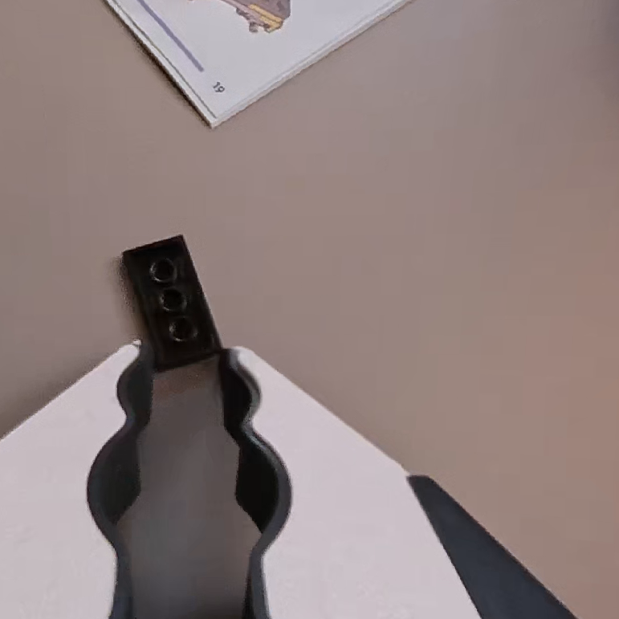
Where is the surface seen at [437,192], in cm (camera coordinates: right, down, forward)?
(3.0, -2.7, 18.3)

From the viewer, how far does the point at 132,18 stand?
0.19 meters

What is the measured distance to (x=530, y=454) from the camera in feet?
0.53

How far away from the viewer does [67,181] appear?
167 millimetres

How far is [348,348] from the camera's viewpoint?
16.3cm

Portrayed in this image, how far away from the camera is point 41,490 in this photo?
0.271ft

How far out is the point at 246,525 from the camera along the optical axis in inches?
5.60

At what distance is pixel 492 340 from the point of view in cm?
17.0

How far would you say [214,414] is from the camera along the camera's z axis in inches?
5.93

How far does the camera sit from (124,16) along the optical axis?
18.7cm
